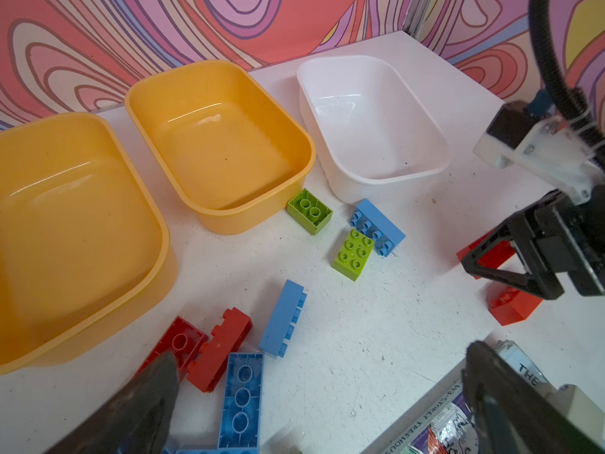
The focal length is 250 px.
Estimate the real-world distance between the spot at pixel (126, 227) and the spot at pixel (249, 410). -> about 9.2 inches
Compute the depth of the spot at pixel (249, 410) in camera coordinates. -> about 8.4 inches
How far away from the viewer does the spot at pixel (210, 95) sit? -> about 15.6 inches
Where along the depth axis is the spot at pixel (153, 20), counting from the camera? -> about 15.1 inches
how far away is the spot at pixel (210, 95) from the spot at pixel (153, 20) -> about 5.2 inches
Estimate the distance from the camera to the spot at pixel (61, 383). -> about 8.9 inches
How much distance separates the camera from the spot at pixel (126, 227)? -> about 11.8 inches
